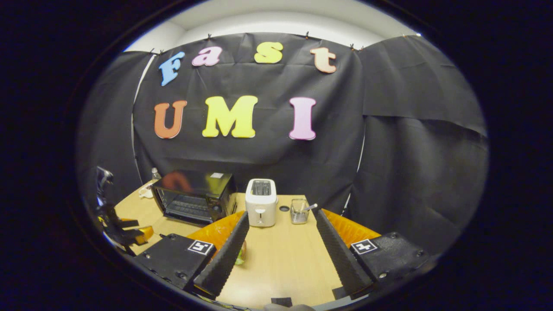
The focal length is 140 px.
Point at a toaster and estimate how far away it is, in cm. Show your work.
Position in the image: (262, 199)
Edges: (245, 202), (277, 202)
Apparent span = 277 - 245 = 32 px
Real span ≈ 12.5 cm
Distance from the camera = focal length × real span / apparent span = 140 × 12.5 / 32 = 54.7 cm
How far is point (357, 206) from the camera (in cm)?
85.3
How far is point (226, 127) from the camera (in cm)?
81.4
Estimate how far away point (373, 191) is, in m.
0.719
